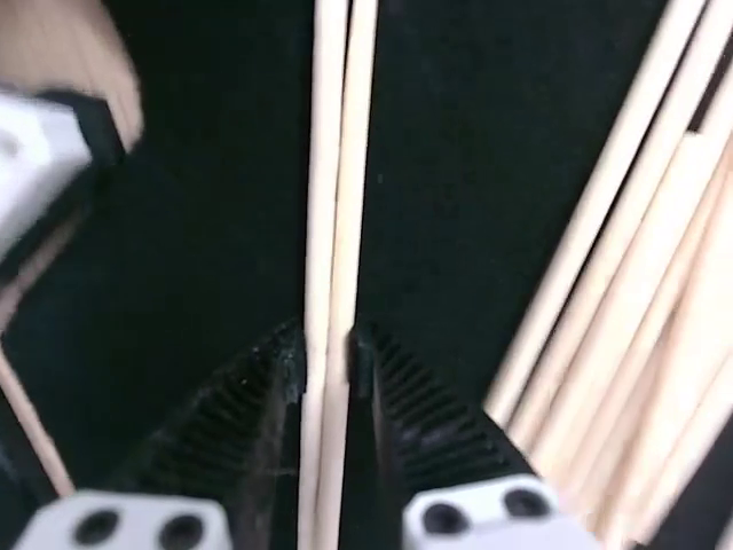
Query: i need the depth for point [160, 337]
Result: 12.2 cm
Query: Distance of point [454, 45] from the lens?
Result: 10.2 cm
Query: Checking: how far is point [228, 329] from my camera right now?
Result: 12.1 cm
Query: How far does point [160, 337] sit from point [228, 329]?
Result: 1.6 cm
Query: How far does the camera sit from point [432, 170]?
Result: 10.9 cm
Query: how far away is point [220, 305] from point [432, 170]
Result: 5.6 cm
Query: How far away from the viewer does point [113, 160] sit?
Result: 10.7 cm
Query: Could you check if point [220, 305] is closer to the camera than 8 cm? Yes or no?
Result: no
